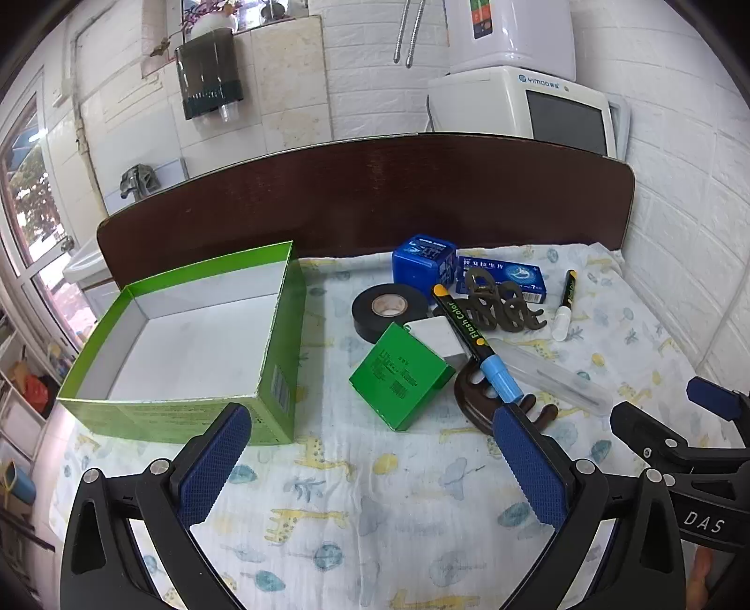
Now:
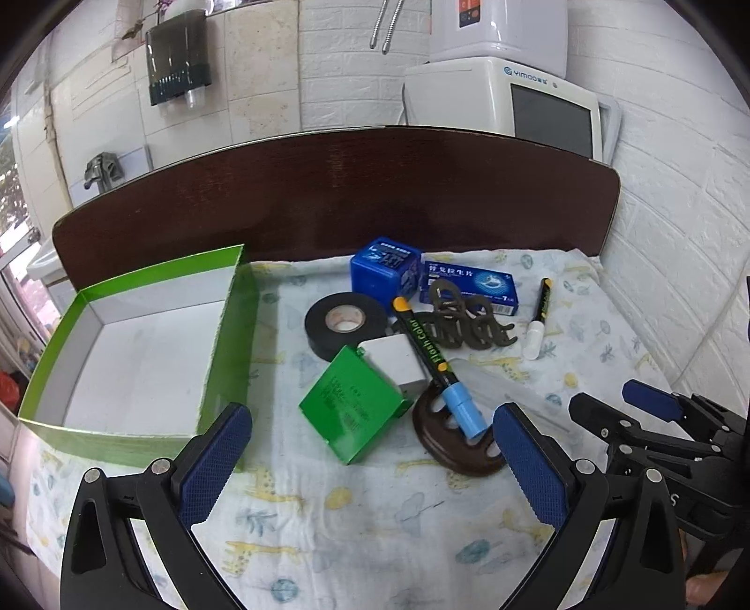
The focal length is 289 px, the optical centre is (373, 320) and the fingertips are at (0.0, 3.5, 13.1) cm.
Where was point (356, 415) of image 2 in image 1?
[404, 382]
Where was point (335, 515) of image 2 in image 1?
[382, 479]
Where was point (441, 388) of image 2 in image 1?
[480, 361]
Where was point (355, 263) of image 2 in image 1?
[397, 256]
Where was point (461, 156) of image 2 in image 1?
[488, 160]
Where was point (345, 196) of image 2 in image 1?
[385, 198]
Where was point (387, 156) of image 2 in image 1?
[422, 160]
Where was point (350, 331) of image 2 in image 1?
[395, 315]
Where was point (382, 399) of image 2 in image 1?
[428, 368]
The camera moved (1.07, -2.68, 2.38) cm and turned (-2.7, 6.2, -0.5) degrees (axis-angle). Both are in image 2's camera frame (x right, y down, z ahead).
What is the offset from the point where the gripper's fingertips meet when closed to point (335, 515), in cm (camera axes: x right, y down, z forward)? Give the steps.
Same point in image 1: (382, 479)
Lens distortion: too large to triangulate
Depth by eye ≈ 15.5 cm
Right of the camera ≈ -2.4 cm
Down from the camera ≈ 12.6 cm
From the fingertips = (right, down, depth) - fingertips = (-2.4, 12.6, 15.5) - (0.0, 3.5, 13.1) = (-2.4, 9.1, 2.4) cm
Would closing now pinch that exact spot? no
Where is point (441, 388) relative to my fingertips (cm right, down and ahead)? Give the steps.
Same point in image 1: (480, 361)
Lens distortion: small
With the camera's turn undone = (480, 361) rotated by (2.7, -6.2, 0.5) degrees = (445, 347)
Parallax in y = 347 - 388 = -41 px
Pixels from centre = 347 - 320 = 27 px
Depth = (focal length · move down - pixels from centre · move ahead) / parallax = (289 · (-2.68) - 27 · 2.38) / (-41) = (-774.52 - 64.26) / (-41) = -838.78 / (-41) = 20.5 cm
Right of the camera ≈ 5.1 cm
Down from the camera ≈ 5.0 cm
From the fingertips = (right, down, depth) - fingertips = (5.1, 5.0, 20.5) - (0.0, 3.5, 13.1) = (5.1, 1.5, 7.4) cm
Would closing now pinch that exact spot? no
